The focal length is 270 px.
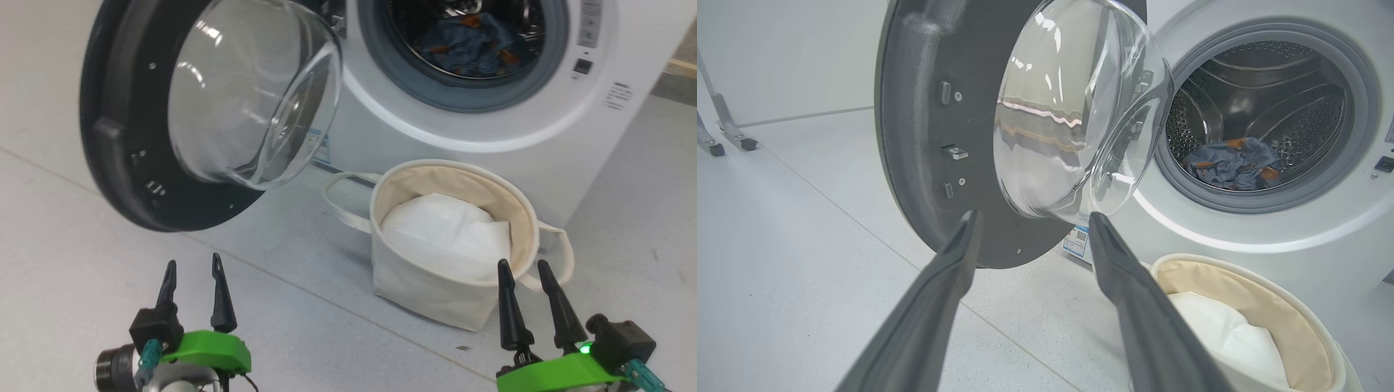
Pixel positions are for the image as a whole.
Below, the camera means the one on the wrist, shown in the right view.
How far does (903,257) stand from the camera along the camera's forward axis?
0.725 m

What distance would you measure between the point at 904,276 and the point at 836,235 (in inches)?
11.50

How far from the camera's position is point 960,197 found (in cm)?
24.8

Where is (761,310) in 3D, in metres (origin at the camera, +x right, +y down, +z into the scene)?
(-0.613, 0.262, 0.531)

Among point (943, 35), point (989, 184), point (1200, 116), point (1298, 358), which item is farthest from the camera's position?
point (1200, 116)

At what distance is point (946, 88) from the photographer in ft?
0.645

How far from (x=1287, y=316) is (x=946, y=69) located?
68.8cm

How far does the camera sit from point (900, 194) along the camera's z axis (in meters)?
0.221

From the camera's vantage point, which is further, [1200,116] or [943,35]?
[1200,116]

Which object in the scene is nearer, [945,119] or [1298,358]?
[945,119]

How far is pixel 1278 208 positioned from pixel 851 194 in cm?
125.1

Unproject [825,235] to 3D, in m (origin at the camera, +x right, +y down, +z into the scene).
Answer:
(-0.651, 0.137, 0.759)

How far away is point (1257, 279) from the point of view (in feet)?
1.688

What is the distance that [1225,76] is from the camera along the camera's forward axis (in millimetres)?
710

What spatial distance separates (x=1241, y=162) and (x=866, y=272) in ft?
3.082

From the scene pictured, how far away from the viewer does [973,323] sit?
0.579 metres

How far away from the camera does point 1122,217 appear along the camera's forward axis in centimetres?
64.6
